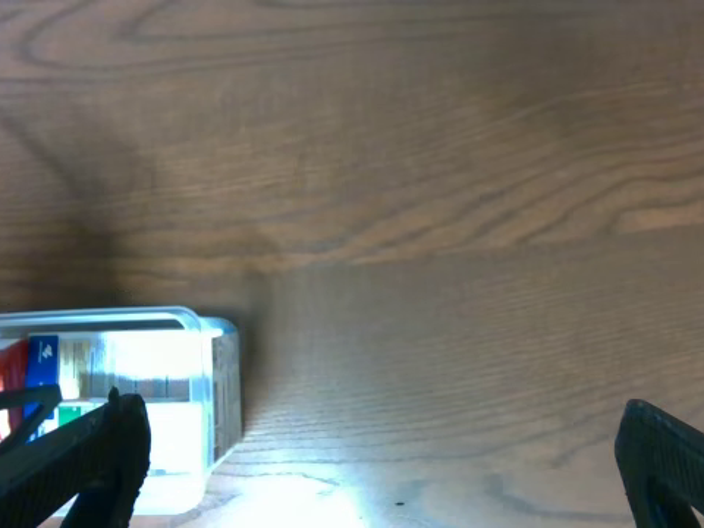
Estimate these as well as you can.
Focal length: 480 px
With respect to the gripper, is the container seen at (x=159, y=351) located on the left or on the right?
left
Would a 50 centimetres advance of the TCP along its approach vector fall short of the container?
no
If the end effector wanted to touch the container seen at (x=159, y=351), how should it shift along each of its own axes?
17.9 centimetres left, 15.1 centimetres down, 24.2 centimetres forward
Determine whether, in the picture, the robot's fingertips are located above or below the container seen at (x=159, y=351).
below
